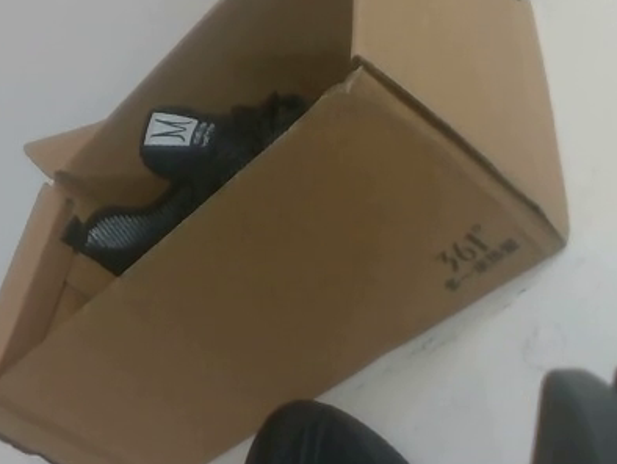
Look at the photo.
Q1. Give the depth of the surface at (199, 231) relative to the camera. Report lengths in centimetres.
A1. It's roughly 39 cm from the lens.

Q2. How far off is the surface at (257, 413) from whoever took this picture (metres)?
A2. 0.49 m from the camera.

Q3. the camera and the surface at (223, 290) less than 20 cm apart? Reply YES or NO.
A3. NO.

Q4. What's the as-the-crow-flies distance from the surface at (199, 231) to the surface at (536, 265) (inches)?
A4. It's about 6 in.

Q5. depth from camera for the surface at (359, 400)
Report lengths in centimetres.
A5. It's 46 cm away.

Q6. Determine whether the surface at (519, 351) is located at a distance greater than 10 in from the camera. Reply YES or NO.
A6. YES.

